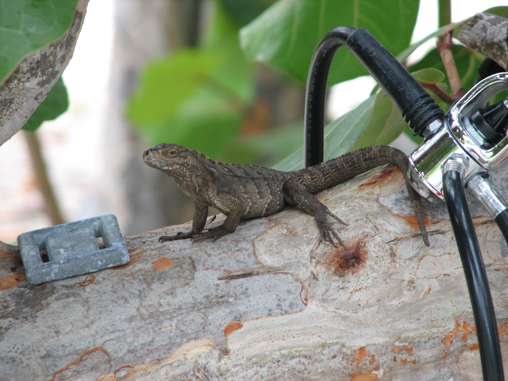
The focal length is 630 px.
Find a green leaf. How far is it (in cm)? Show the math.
Location: (335, 135)
Edge pixels: (279, 170), (375, 97)
Apparent size = √((375 - 279)² + (170 - 97)²) = 121 px
True size ≈ 9.9 cm
Distance from the camera = focal length × true size / apparent size = 630 × 9.9 / 121 = 51.5 cm
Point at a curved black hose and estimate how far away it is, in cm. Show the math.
Location: (319, 92)
Edge pixels: (306, 166), (333, 29)
Apparent size = √((333 - 306)² + (166 - 29)²) = 140 px
True size ≈ 10.6 cm
Distance from the camera = focal length × true size / apparent size = 630 × 10.6 / 140 = 47.7 cm
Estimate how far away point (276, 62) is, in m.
0.597
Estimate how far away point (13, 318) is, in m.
0.393
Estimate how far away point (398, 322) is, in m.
0.404
